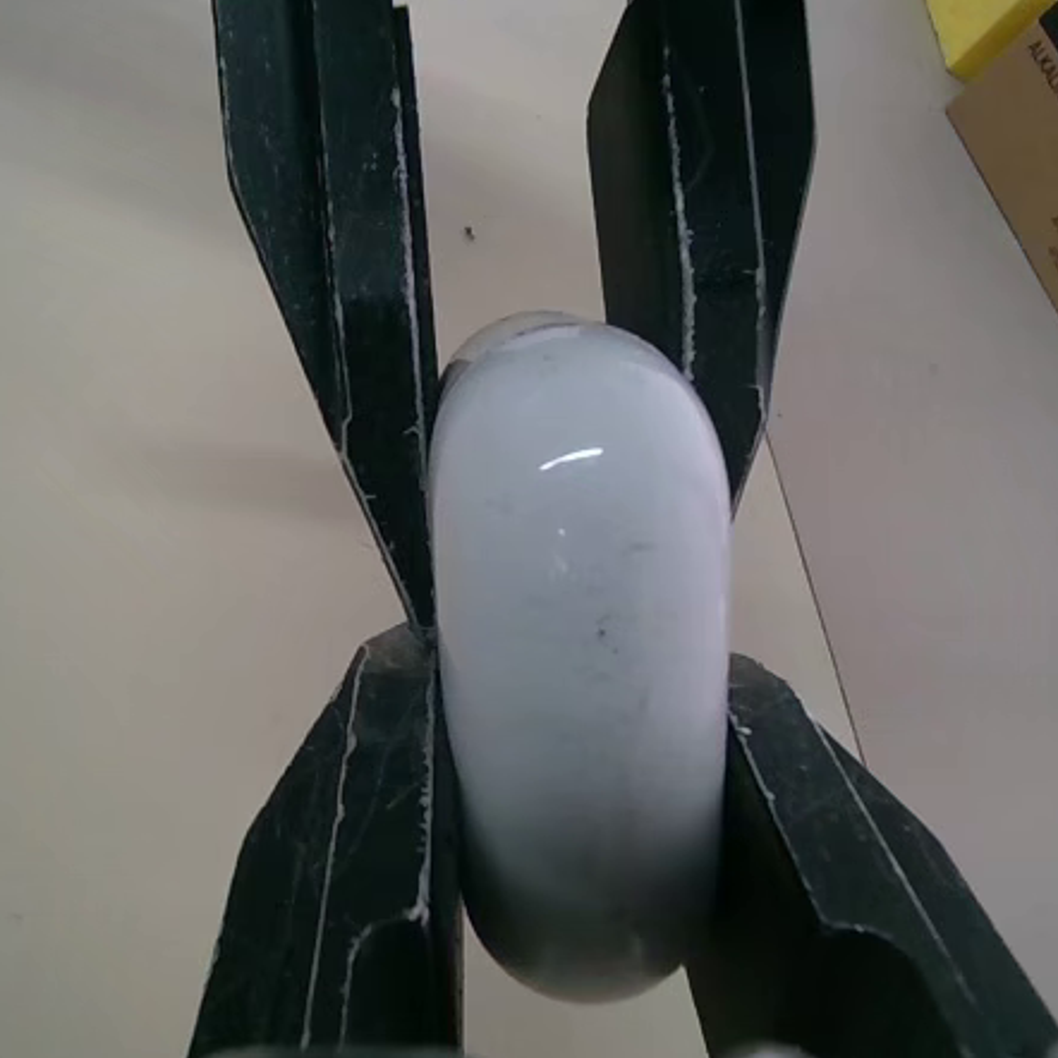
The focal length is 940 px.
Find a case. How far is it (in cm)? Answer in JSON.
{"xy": [582, 664], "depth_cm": 6.3}
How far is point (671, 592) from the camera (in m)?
0.064
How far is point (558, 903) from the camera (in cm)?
6.6
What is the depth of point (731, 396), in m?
0.088
